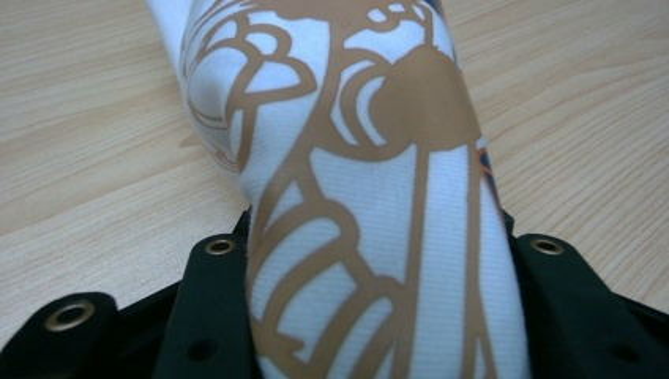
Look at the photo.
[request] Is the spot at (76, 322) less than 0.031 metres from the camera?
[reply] No
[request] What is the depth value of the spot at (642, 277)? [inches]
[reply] The camera is 5.3 inches from the spot at (642, 277).
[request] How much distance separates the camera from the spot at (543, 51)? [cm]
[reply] Close to 20.1 centimetres.
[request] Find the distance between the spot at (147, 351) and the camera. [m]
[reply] It's about 0.072 metres away.
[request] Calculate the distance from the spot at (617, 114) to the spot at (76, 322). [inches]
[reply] Straight line: 9.3 inches.
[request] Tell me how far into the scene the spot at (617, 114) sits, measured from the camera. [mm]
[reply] About 179 millimetres.
